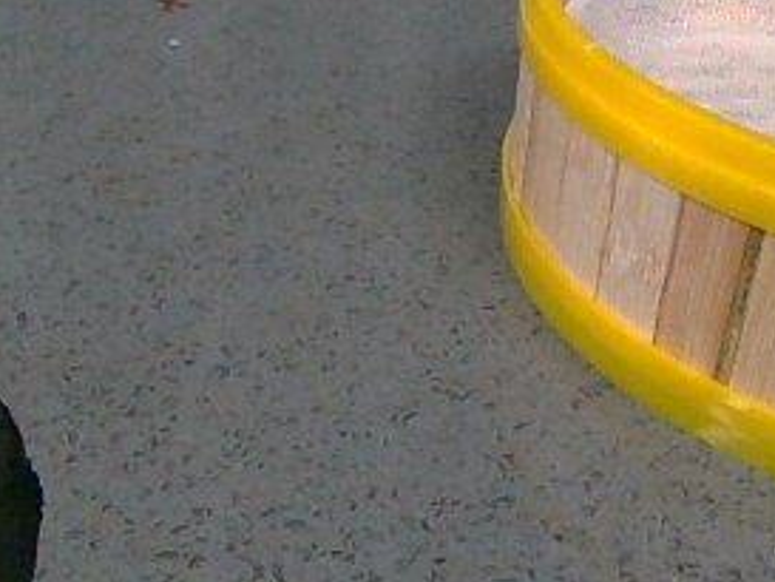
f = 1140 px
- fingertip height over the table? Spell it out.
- Eight centimetres.
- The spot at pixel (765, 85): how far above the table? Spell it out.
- Three centimetres.
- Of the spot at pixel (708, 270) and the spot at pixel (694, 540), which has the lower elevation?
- The spot at pixel (694, 540).
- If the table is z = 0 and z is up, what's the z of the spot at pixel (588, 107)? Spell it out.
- Six centimetres.
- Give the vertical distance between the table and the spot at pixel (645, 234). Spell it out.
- Four centimetres.
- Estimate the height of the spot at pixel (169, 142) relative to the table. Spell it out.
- Zero centimetres.
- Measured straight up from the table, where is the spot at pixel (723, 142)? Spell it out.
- Six centimetres.
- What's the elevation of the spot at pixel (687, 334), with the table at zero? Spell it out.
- Two centimetres.
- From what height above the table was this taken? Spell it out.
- Fifteen centimetres.
